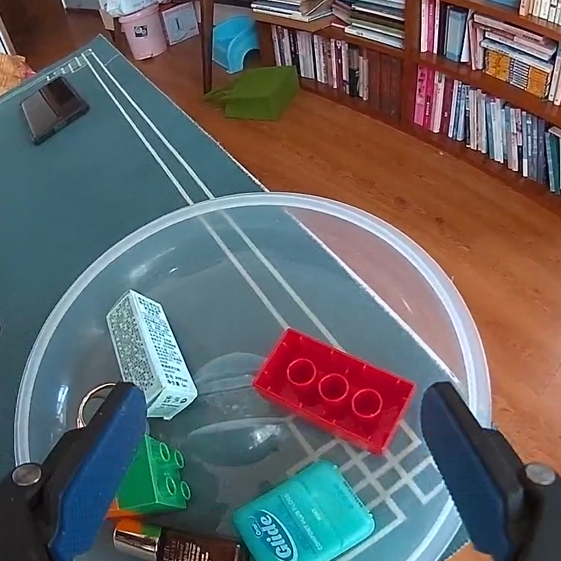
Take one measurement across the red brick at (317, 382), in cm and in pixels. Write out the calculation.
True span ≈ 6.3 cm
Endpoints: (266, 358), (399, 421)
Apparent span = √((399 - 266)² + (421 - 358)²) = 147 px
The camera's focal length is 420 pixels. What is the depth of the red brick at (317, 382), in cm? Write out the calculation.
Distance = focal length · true span / apparent span = 420 · 6.3 / 147 = 18.0 cm
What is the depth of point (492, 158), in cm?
130.2
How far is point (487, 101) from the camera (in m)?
1.176
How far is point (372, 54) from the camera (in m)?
1.397
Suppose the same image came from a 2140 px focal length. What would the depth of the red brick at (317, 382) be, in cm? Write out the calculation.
Distance = focal length · true span / apparent span = 2140 · 6.3 / 147 = 91.7 cm
